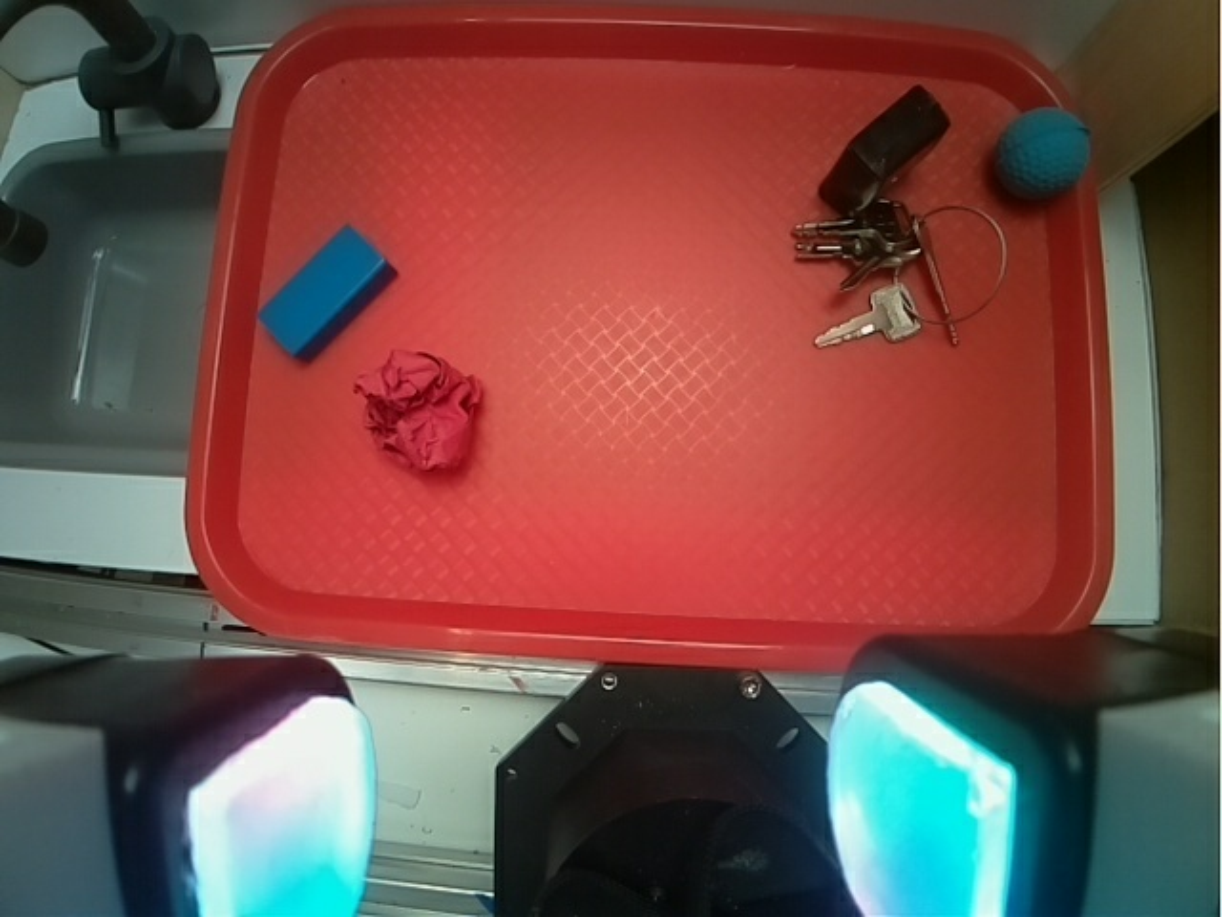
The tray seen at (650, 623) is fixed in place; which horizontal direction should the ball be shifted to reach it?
left
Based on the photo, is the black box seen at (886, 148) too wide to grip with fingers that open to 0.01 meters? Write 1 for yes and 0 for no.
1
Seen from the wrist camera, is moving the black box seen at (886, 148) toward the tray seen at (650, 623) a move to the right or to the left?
left
